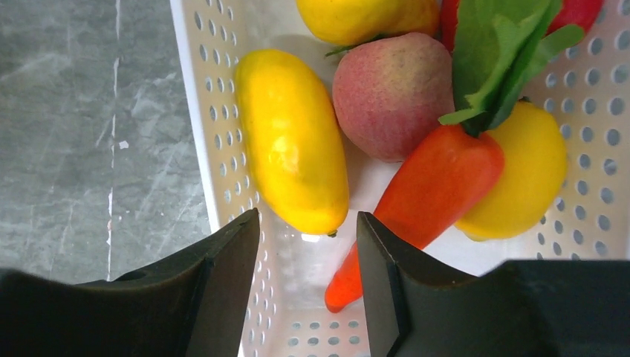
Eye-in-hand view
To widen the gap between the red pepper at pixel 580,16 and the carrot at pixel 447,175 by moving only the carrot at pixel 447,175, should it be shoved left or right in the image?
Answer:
Left
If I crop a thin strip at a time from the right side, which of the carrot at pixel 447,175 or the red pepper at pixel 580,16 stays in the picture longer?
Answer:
The carrot
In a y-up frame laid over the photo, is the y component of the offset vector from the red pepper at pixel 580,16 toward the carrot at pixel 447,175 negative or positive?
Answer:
Negative
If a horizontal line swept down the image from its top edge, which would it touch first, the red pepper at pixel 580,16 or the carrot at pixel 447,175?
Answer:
The red pepper
